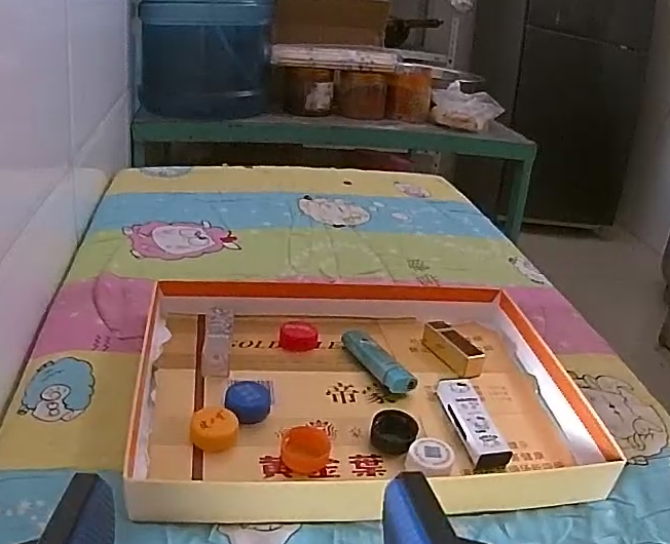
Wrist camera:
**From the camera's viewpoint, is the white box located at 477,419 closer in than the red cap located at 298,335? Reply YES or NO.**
YES.

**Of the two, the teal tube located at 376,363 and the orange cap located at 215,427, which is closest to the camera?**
The orange cap sits closer.

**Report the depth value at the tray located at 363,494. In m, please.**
Looks like 0.326 meters.

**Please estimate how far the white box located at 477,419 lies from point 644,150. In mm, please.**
Estimated: 2380 millimeters.

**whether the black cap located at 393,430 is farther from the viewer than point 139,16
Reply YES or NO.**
NO.

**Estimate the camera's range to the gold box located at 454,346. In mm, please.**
Maybe 480 millimeters.

